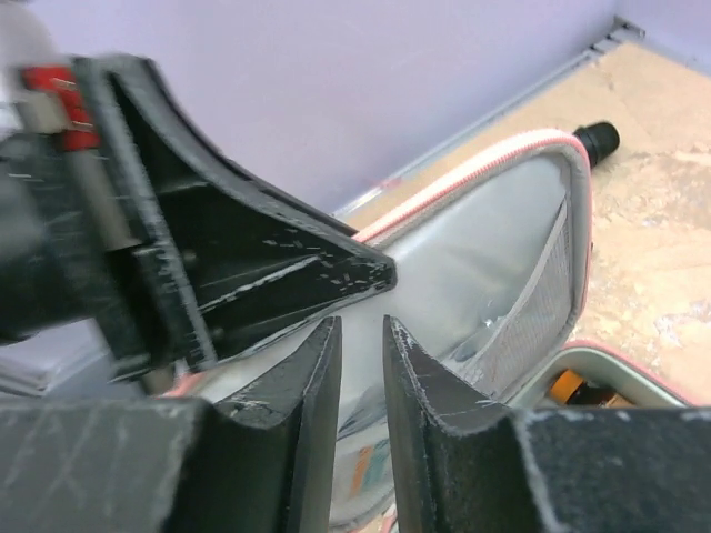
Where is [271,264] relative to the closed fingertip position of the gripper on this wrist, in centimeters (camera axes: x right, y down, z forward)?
(-3.2, -2.1, 0.8)

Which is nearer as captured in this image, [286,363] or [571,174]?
[286,363]

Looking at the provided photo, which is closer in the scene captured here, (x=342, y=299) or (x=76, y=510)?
(x=76, y=510)

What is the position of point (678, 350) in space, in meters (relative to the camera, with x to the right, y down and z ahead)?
(0.292, 0.072, 0.401)

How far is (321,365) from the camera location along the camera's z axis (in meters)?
0.10

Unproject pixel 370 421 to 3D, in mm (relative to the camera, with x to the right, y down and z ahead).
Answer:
(3, 75, 222)

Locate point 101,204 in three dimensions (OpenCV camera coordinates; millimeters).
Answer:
(-70, -18, 115)

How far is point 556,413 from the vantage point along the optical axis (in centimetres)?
3.3

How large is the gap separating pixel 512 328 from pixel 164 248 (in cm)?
18.5

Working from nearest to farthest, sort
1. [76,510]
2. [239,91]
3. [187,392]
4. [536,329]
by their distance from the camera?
[76,510]
[187,392]
[536,329]
[239,91]

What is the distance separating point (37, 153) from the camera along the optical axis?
103 mm

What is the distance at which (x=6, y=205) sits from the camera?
0.382 ft

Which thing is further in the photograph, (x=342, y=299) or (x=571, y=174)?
(x=571, y=174)

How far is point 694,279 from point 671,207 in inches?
3.55

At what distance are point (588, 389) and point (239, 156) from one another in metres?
0.46

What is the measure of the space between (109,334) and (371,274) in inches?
3.63

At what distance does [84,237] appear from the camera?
11.2 cm

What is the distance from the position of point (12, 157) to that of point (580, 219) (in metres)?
0.22

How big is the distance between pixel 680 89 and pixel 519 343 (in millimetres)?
503

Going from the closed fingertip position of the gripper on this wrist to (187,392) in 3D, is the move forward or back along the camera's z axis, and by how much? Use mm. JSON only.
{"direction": "forward", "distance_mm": 23}

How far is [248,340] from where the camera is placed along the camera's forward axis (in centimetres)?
15.8

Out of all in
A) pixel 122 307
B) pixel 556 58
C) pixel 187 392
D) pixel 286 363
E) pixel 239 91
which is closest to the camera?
pixel 286 363

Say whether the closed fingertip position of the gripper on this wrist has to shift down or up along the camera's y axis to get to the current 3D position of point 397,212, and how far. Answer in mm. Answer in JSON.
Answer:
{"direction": "up", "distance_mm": 42}

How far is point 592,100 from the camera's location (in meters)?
0.58

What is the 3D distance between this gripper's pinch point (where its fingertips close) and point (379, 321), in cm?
4.3

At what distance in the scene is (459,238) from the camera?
0.614 ft

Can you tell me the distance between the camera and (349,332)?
0.19m
